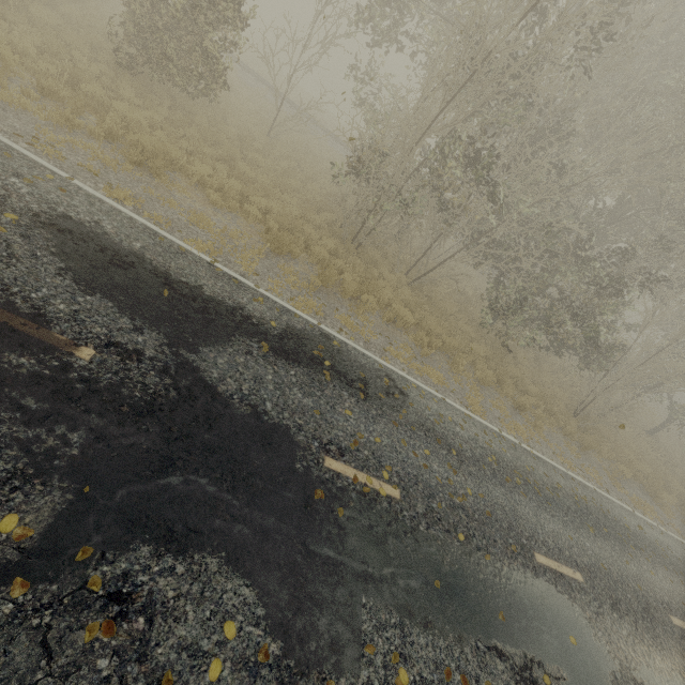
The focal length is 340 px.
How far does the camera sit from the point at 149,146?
8.52 meters

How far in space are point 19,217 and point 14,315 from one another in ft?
6.73

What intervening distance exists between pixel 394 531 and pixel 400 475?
1.06 metres

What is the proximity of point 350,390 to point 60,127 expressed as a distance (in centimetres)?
874

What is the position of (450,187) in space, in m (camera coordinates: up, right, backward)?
(4.98, 3.46, -11.02)

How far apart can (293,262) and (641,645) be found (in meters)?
11.7

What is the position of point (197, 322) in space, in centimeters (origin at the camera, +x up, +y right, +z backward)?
(33, -244, -576)

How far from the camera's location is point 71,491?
3299mm

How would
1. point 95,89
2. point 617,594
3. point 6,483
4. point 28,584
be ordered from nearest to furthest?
1. point 28,584
2. point 6,483
3. point 617,594
4. point 95,89

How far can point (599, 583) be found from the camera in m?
7.49

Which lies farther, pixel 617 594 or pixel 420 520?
pixel 617 594

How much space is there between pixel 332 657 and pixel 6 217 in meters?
7.15

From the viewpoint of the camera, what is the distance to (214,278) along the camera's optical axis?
6949 mm

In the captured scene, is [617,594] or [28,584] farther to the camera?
[617,594]

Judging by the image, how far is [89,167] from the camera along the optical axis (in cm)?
727

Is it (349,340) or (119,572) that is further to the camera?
(349,340)

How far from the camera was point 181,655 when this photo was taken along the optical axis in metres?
3.02

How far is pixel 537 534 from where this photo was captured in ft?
24.2

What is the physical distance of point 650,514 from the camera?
511 inches

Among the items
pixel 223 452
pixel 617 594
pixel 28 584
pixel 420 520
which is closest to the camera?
pixel 28 584

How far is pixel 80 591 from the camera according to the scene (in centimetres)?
292

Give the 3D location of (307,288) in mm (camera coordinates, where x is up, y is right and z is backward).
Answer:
(1481, -953, -9383)

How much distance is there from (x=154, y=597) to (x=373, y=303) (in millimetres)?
9239
